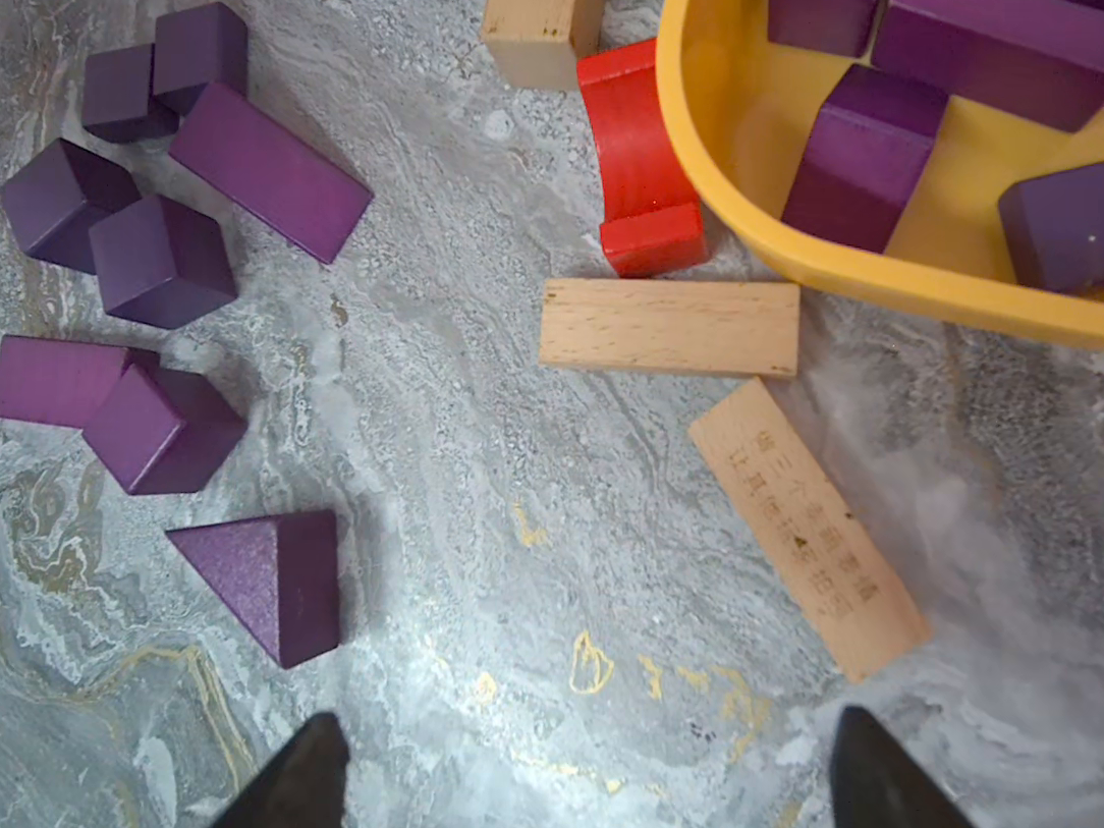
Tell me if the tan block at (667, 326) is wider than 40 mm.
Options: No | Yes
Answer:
No
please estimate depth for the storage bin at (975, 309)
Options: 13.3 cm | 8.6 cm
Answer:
13.3 cm
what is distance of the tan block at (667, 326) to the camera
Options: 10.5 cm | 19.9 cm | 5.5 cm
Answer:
19.9 cm
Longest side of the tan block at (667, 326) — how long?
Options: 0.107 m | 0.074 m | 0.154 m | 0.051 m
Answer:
0.074 m
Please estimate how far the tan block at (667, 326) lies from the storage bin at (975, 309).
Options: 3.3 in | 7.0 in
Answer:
3.3 in
